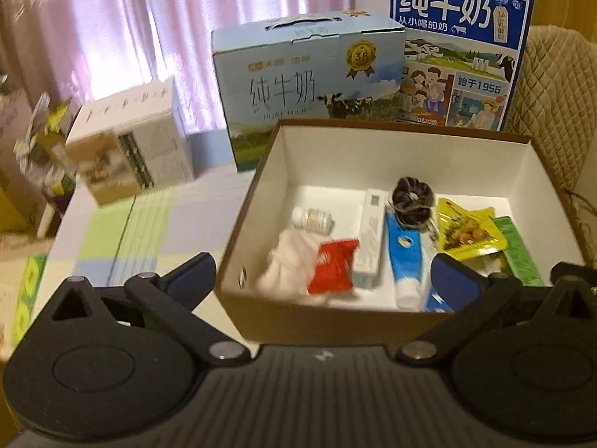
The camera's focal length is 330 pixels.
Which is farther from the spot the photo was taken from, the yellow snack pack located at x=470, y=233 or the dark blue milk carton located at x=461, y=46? dark blue milk carton
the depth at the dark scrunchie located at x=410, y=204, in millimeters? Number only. 400
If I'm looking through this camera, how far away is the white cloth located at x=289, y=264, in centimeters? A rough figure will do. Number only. 32
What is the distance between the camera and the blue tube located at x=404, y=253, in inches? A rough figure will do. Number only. 15
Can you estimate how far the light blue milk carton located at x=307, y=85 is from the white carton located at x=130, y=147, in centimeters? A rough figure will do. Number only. 27
